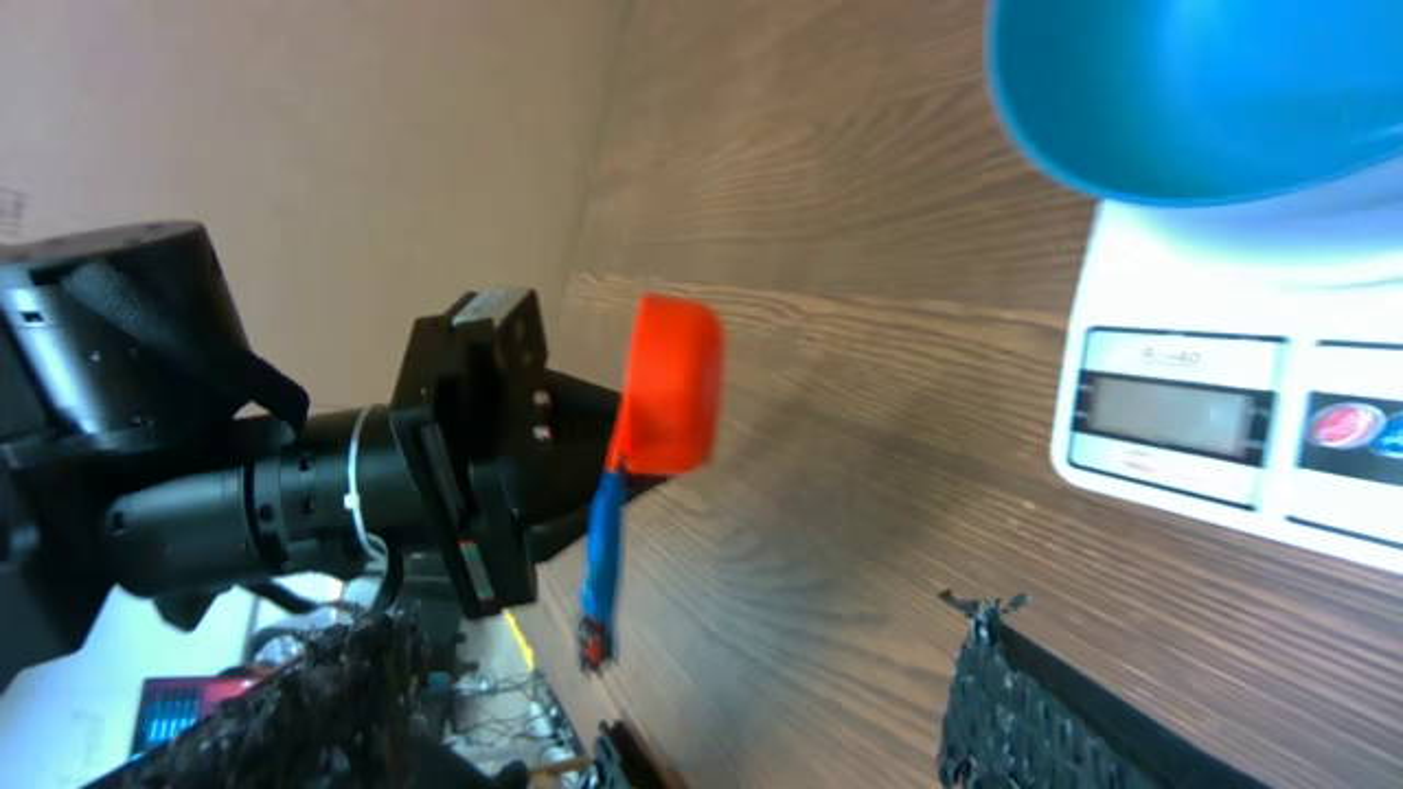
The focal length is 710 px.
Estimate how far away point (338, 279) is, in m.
0.785
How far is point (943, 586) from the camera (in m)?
0.335
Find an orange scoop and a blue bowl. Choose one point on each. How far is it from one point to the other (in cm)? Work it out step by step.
Orange scoop: at (665, 430), depth ≈ 22.8 cm
Blue bowl: at (1180, 101), depth ≈ 23.9 cm
Gap in the image plane ≈ 20.6 cm
Depth gap = 23.9 − 22.8 = 1.1 cm
Distance = √(gap in the image plane² + depth gap²) = √(20.6² + 1.1²) = 20.6 cm
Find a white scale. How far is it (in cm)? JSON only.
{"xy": [1230, 424], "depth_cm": 22.9}
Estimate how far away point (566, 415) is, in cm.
26.7
